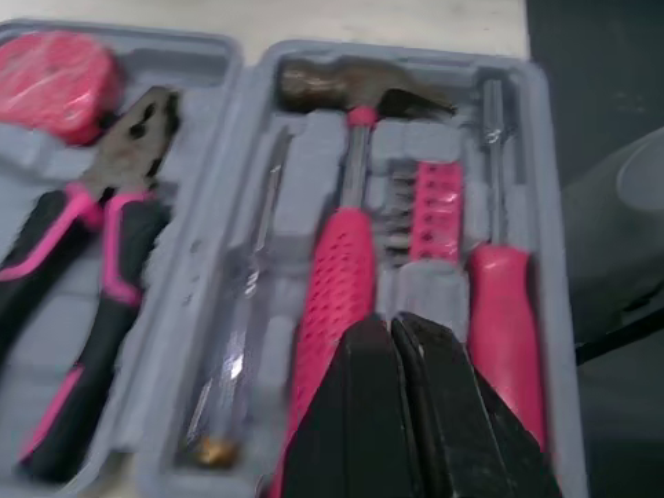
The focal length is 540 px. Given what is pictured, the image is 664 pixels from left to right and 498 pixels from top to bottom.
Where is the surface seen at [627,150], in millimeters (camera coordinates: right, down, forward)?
(197, -66, 360)

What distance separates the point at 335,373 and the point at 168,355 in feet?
0.314

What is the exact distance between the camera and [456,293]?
17.0 cm

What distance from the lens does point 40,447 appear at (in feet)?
0.469

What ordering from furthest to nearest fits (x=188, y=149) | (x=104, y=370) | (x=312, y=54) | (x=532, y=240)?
1. (x=312, y=54)
2. (x=188, y=149)
3. (x=532, y=240)
4. (x=104, y=370)

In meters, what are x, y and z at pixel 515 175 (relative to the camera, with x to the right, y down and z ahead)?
(0.069, -0.027, 0.203)

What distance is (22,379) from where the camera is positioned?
16.8cm

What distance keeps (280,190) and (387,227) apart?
0.133 feet

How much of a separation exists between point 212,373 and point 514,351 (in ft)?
0.291

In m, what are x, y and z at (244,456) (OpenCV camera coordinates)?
(-0.024, 0.058, 0.149)

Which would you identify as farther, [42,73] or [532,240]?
[42,73]

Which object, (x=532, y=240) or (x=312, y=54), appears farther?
(x=312, y=54)

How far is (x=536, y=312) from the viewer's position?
169 mm

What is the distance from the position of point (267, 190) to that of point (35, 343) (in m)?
0.092

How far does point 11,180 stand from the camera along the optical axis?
21.1 cm

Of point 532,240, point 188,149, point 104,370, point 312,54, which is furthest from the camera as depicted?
point 312,54

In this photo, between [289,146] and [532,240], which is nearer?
[532,240]

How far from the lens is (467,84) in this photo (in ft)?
0.763

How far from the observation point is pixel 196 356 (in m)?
0.157

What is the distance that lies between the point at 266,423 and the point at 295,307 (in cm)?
3.8

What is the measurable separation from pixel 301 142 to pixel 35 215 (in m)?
0.097

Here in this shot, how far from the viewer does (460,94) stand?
0.770ft

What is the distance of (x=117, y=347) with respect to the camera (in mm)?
162
